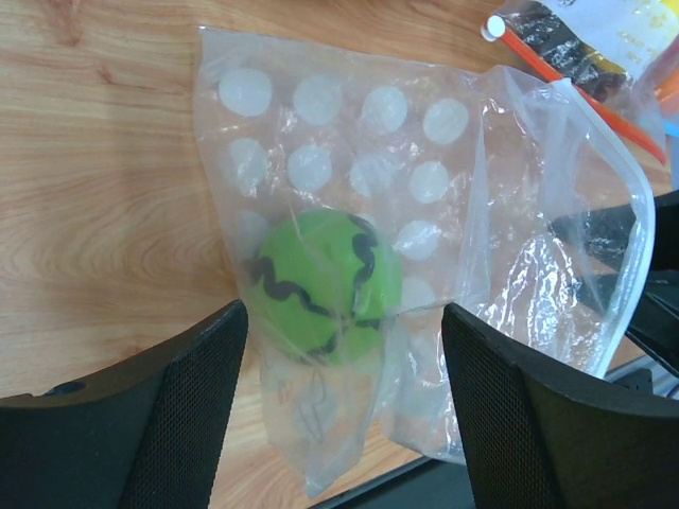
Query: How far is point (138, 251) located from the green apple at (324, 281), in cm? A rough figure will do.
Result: 10 centimetres.
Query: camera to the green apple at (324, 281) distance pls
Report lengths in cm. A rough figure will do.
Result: 22 centimetres.
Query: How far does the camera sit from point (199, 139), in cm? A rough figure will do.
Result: 23 centimetres.
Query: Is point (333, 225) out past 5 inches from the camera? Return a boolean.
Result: True
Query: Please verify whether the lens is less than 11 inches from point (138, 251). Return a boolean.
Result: True
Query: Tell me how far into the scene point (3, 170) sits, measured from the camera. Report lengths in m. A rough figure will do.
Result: 0.18 metres.
